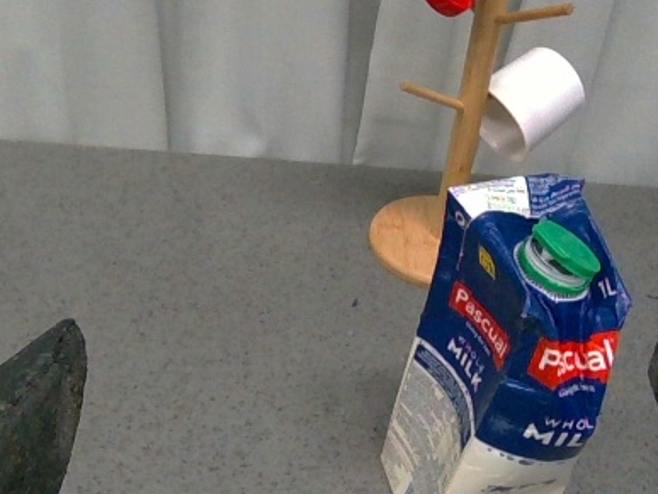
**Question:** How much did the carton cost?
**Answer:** Can't tell from the photo.

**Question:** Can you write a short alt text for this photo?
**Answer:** A blue and white Pascual whole milk carton stands on a speckled grey surface in front of a wooden mug stand.

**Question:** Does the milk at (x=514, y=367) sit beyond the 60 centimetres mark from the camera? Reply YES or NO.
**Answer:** NO

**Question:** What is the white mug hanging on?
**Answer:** The white mug is hanging on a wooden stand with pegs.

